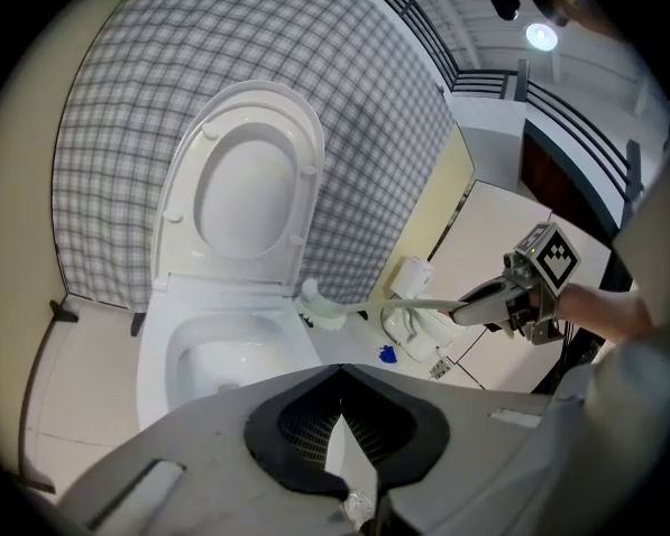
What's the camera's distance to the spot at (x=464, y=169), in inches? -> 49
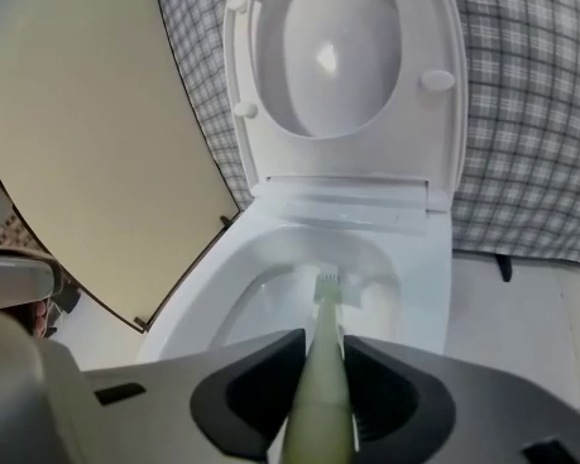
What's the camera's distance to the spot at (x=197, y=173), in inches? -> 39
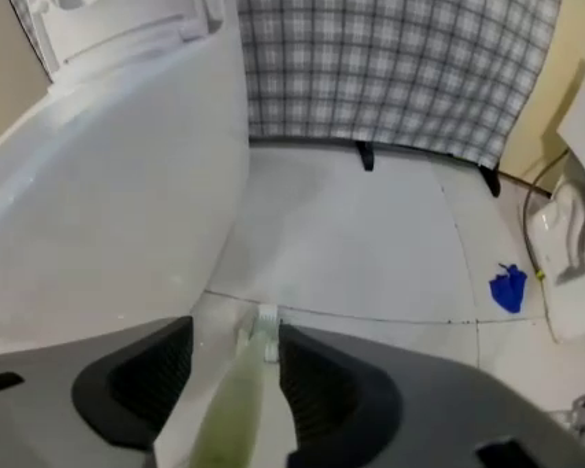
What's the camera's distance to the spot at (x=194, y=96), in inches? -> 8
